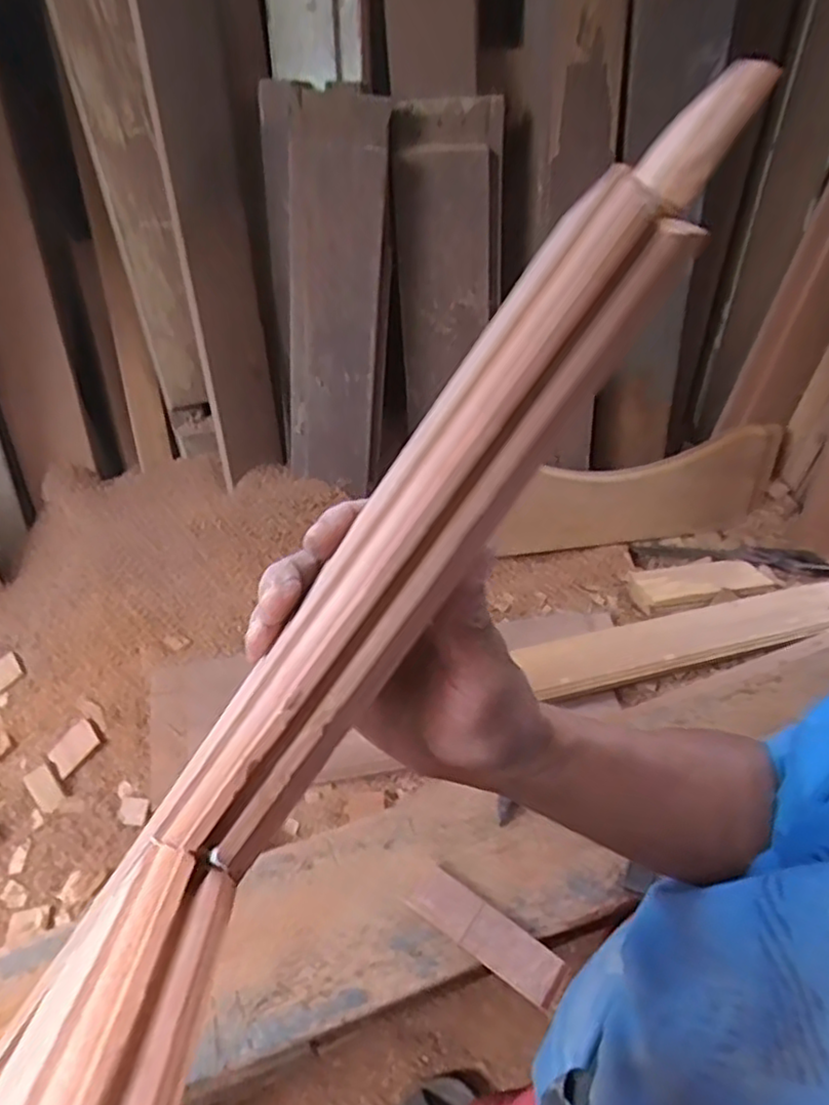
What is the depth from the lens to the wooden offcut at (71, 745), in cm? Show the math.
Edges: (54, 767), (95, 727)
True span parallel to the image plane ~ 8.2 cm
Span in the image = sqrt((95 - 54)**2 + (767 - 727)**2) = 57 px
Focal length ~ 700 px
Depth = focal length * true span / span in the image = 700 * 8.2 / 57 = 100.7 cm
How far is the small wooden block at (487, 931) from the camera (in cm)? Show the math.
Edges: (417, 880), (562, 993)
True span parallel to the image plane ~ 18.1 cm
Span in the image = sqrt((562 - 417)**2 + (993 - 880)**2) = 184 px
Depth = focal length * true span / span in the image = 700 * 18.1 / 184 = 68.9 cm
